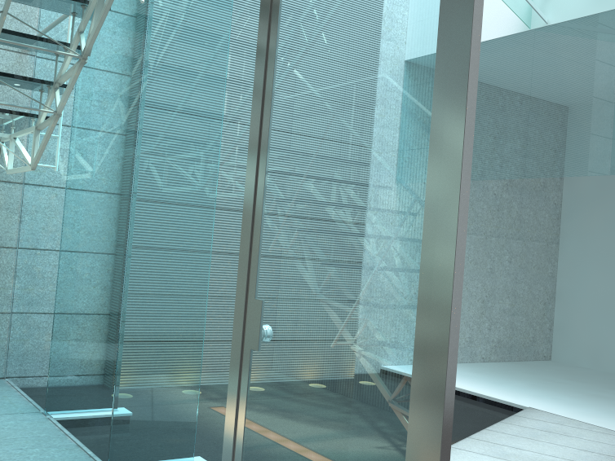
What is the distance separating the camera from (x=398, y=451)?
5.02 ft

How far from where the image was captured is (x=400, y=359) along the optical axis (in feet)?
5.07

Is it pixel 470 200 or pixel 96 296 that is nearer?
pixel 96 296

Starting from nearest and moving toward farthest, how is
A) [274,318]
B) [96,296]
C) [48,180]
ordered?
[274,318] < [96,296] < [48,180]

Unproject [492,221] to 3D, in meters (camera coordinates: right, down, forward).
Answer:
(1.77, -0.09, 6.95)

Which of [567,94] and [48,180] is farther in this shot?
[567,94]

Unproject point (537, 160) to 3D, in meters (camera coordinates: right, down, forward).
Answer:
(1.60, -0.49, 5.05)

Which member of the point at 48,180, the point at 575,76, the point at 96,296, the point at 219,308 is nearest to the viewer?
the point at 219,308

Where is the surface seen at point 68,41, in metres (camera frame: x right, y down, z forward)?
(-1.24, -0.99, 3.73)

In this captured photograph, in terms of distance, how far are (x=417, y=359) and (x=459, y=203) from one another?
0.34 m

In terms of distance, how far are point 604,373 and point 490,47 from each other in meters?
3.39

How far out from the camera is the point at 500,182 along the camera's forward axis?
7004mm

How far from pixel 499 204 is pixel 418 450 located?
5.80 m

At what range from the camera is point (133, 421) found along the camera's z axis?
2.72 meters

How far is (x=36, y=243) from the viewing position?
4090 millimetres

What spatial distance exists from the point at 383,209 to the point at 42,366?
2.78 meters

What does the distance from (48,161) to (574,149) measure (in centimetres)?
332

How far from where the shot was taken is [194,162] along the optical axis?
97.2 inches

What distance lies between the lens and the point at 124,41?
10.3ft

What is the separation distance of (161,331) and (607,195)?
577cm

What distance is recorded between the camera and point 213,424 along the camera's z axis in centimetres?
221

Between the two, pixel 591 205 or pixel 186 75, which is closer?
pixel 186 75

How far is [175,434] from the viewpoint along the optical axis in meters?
2.42
